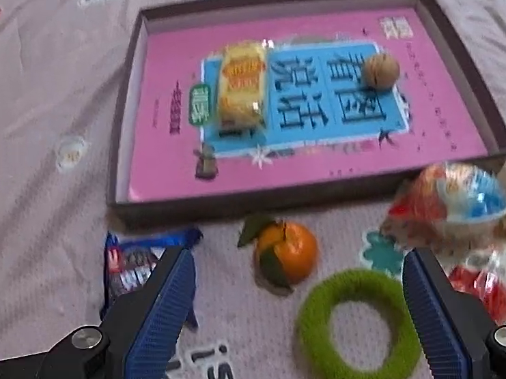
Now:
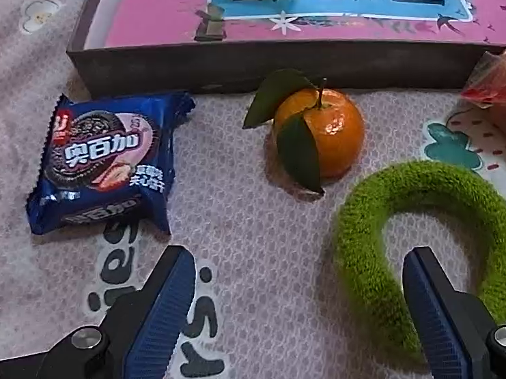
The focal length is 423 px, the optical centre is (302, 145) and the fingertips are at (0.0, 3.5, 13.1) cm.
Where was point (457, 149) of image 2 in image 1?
[386, 251]
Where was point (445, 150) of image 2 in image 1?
[377, 253]
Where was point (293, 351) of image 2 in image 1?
out of view
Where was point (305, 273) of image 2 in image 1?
[284, 344]
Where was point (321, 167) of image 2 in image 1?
[289, 277]
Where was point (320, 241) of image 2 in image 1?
[292, 323]
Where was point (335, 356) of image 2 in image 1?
out of view
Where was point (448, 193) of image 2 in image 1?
[372, 290]
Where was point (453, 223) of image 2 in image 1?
[380, 306]
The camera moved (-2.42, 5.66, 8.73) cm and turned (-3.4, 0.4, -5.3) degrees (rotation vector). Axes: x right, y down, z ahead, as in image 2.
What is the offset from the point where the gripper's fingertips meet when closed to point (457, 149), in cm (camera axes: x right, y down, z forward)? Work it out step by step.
In image 1: (386, 251)
Lens distortion: small
Corrected for the turn = (386, 251) rotated by (3.4, -0.4, 5.3) degrees = (373, 232)
Shift in x = 373 - 457 = -84 px
Pixels from centre = 373 - 302 = 71 px
Depth = (focal length * move right - pixels from centre * move ahead) / shift = (423 * (-2.42) - 71 * 8.73) / (-84) = (-1023.66 - 619.83) / (-84) = -1643.49 / (-84) = 19.6 cm
Right of the camera ≈ 7.5 cm
Down from the camera ≈ 0.2 cm
Offset = (right, down, depth) - fingertips = (7.5, 0.2, 19.6) - (0.0, 3.5, 13.1) = (7.5, -3.3, 6.5) cm
Would closing now pinch that exact spot? no
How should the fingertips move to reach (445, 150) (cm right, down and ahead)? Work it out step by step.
In image 1: (377, 253)
Lens distortion: small
Corrected for the turn = (377, 253) rotated by (3.4, -0.4, 5.3) degrees = (364, 233)
Shift in y = 233 - 150 = 83 px
Pixels from centre = 233 - 145 = 88 px
Depth = (focal length * move down - pixels from centre * move ahead) / shift = (423 * 5.66 - 88 * 8.73) / 83 = (2394.18 - 768.24) / 83 = 1625.94 / 83 = 19.6 cm
Right of the camera ≈ 6.9 cm
Down from the camera ≈ 0.3 cm
Offset = (right, down, depth) - fingertips = (6.9, 0.3, 19.6) - (0.0, 3.5, 13.1) = (6.9, -3.2, 6.5) cm
Would closing now pinch that exact spot? no
